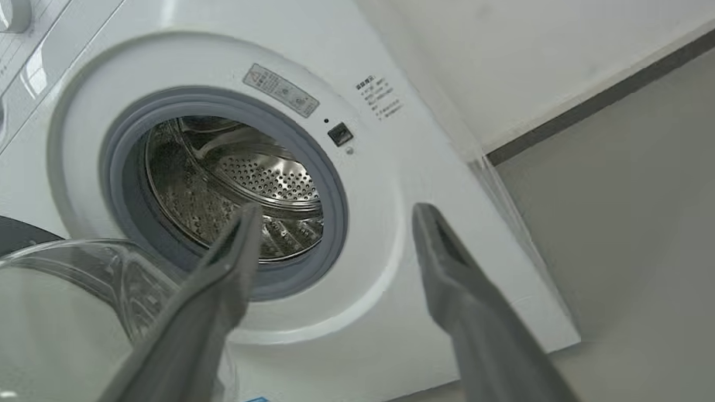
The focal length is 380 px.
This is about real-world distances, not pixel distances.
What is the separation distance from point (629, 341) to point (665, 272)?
0.431 feet

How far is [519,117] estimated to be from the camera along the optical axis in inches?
39.66

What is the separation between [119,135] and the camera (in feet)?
1.518

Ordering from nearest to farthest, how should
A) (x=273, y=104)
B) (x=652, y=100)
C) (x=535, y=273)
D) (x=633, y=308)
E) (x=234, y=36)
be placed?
(x=234, y=36), (x=273, y=104), (x=535, y=273), (x=633, y=308), (x=652, y=100)

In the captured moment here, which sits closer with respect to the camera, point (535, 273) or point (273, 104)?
point (273, 104)

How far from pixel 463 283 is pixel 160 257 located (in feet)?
1.902

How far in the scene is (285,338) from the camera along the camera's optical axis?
0.633 meters

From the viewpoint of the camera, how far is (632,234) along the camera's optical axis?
69.2cm

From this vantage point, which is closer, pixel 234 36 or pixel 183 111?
pixel 234 36

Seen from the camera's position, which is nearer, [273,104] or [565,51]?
[273,104]

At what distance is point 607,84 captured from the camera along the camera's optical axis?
936 mm

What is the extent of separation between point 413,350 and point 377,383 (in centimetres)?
11.3

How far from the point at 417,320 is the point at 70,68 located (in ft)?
1.817

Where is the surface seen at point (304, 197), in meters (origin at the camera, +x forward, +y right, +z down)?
(0.934, -0.133, -0.011)

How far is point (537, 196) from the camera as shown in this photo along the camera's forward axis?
0.902 metres

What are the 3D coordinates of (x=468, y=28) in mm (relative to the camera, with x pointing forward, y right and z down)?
(902, 256, -405)

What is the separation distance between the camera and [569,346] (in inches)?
24.22

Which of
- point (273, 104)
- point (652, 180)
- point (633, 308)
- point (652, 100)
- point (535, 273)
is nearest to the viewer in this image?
point (273, 104)

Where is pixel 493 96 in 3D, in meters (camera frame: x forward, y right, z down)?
(0.983, 0.338, -0.265)

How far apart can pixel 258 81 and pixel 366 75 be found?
0.397 ft

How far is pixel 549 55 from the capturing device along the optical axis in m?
0.921

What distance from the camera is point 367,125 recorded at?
40.8cm

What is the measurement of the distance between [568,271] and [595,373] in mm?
194
